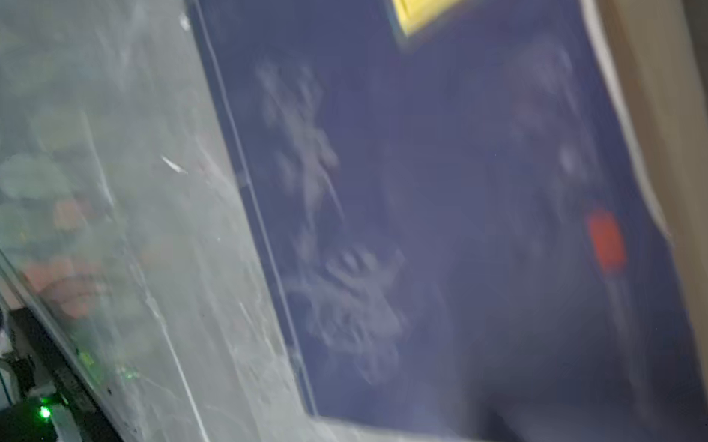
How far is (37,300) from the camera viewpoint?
0.407 m

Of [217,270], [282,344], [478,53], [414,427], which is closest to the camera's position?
[478,53]

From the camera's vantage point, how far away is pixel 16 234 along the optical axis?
40.7 centimetres

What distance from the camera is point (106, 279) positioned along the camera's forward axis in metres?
0.300

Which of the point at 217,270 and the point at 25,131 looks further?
the point at 25,131

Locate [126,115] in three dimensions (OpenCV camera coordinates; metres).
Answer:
(-0.082, -0.039, 0.235)

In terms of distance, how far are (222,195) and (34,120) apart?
17.9 cm

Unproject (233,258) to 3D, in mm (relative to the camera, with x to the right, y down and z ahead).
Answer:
(-37, 12, 195)

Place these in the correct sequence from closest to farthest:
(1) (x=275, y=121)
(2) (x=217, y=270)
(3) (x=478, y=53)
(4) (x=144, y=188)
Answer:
(3) (x=478, y=53)
(1) (x=275, y=121)
(2) (x=217, y=270)
(4) (x=144, y=188)

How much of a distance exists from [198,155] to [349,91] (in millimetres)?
102

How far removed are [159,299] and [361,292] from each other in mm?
156

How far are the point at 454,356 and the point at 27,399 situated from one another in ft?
1.171

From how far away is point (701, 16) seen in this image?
0.210 feet

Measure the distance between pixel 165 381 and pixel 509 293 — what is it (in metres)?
0.222

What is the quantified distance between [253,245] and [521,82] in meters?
0.125

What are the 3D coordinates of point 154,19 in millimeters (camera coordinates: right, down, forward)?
(-63, -64, 201)

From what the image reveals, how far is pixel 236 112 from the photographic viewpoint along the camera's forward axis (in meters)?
0.154

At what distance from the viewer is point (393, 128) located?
0.099 m

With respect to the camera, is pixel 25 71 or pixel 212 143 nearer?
pixel 212 143

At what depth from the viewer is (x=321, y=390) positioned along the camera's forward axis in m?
0.147

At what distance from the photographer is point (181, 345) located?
0.808ft

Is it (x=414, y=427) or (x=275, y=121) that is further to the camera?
(x=275, y=121)

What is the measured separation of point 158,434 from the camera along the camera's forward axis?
0.292 m
